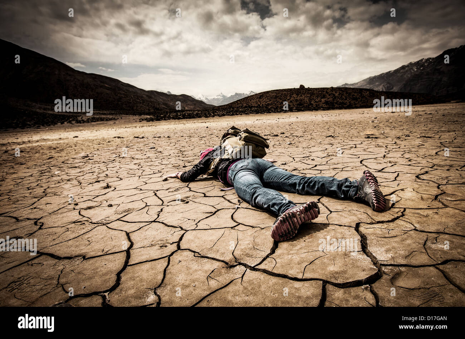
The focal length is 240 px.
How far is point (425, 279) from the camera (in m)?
0.851
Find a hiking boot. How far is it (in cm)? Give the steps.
Position in the image: (293, 220)
Edge pixels: (271, 236), (317, 204)
Size in pixels = √((317 - 271)² + (236 - 204)²) = 56 px
Real size ≈ 25.5 cm
Depth = focal length × real size / size in pixels = 240 × 25.5 / 56 = 109.3 cm
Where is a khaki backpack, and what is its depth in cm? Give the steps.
Position in the image: (240, 145)
Edge pixels: (210, 164), (267, 139)
Size in pixels = √((267 - 210)² + (164 - 139)²) = 62 px
Real size ≈ 42.7 cm
Depth = focal length × real size / size in pixels = 240 × 42.7 / 62 = 165.3 cm
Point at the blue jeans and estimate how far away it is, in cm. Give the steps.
Position in the image: (276, 178)
Edge pixels: (228, 178), (356, 192)
Size in pixels = √((356 - 228)² + (192 - 178)²) = 129 px
Real size ≈ 75.7 cm
Depth = focal length × real size / size in pixels = 240 × 75.7 / 129 = 140.8 cm
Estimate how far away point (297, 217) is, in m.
1.088
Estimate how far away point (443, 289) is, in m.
0.812
